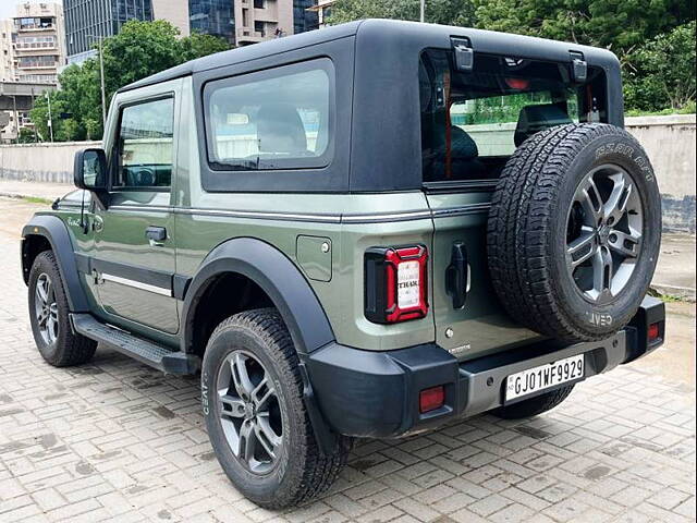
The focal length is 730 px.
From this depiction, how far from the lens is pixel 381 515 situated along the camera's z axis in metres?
3.18

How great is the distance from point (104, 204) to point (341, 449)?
2.44m

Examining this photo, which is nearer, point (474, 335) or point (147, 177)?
point (474, 335)

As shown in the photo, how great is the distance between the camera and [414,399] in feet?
8.82

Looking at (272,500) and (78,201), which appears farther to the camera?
(78,201)

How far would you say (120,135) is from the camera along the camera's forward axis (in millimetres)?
4539

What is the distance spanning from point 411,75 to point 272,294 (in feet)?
3.41

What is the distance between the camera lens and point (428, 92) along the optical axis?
2.95 meters

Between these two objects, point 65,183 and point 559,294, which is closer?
point 559,294

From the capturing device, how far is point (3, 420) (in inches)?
174

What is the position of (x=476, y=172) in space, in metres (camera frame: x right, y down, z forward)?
(0.57, -0.39, 3.21)

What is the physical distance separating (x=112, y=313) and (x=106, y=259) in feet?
1.21

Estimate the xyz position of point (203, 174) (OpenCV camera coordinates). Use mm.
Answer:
(-730, -435, 3648)

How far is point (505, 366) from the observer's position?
3.00m

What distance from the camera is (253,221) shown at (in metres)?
3.25

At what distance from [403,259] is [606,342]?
4.18 ft

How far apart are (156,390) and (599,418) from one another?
9.38 ft

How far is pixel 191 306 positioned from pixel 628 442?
8.09ft

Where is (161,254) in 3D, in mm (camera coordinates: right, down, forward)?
(-1022, -39, 3975)

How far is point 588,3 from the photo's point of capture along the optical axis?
2495 cm

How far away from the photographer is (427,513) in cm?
320

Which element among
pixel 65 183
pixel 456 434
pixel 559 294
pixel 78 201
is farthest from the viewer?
pixel 65 183

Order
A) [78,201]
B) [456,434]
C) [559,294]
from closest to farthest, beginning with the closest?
[559,294]
[456,434]
[78,201]
